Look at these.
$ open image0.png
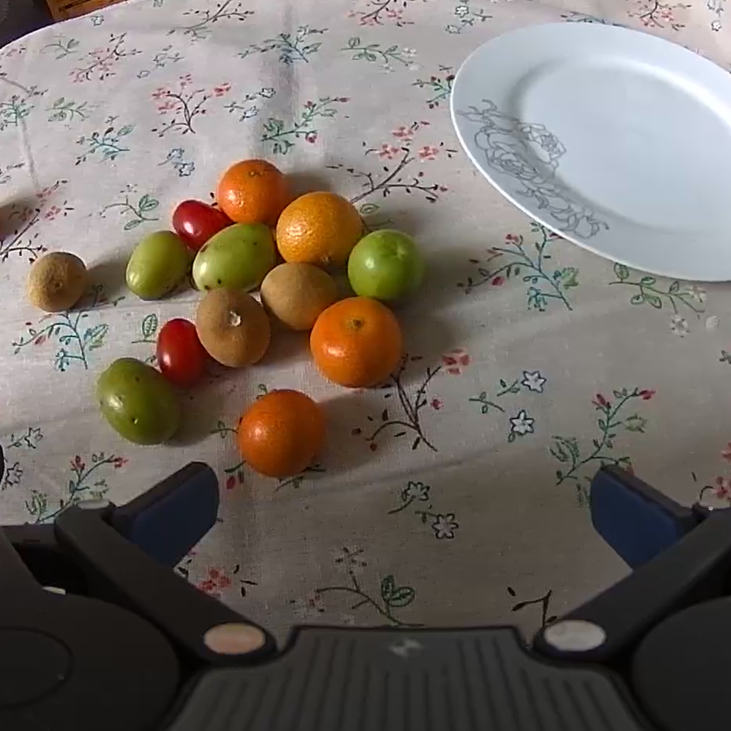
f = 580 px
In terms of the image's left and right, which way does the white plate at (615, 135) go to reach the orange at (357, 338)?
left
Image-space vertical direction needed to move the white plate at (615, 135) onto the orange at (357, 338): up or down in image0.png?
down
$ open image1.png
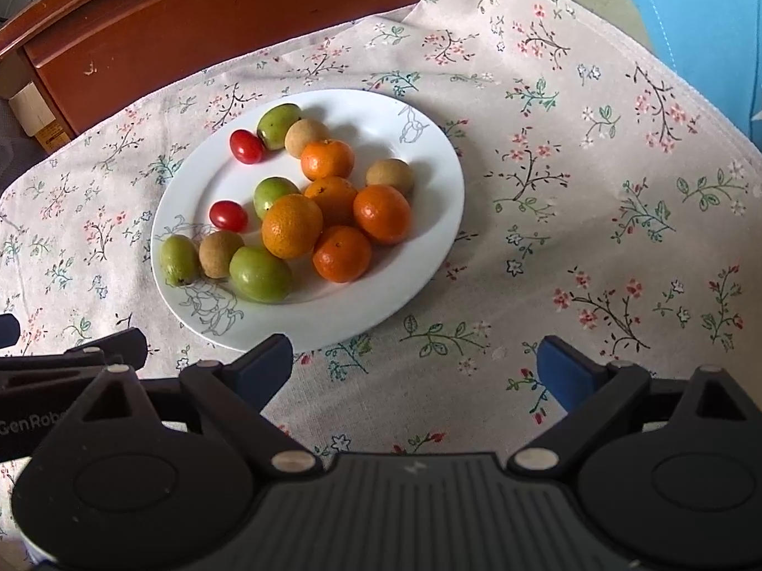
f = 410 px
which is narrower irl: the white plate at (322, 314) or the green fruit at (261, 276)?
the green fruit
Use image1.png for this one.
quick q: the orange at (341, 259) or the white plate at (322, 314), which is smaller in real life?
the orange
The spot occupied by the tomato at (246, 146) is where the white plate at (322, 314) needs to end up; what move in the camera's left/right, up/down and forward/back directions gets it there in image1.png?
left by 0.070m, then up by 0.103m, then forward by 0.060m
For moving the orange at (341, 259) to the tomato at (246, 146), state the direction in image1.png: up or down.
up
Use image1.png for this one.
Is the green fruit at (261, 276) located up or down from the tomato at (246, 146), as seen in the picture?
down
